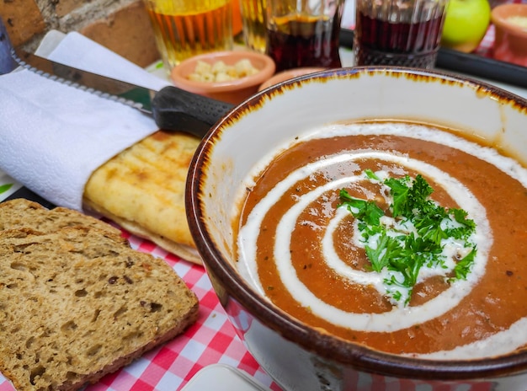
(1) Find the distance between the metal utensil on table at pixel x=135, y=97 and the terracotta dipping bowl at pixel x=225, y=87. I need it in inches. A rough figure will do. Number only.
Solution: 3
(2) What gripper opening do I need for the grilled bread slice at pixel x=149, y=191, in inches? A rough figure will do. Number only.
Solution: 3
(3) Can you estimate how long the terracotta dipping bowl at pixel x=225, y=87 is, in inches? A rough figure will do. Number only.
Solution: 3
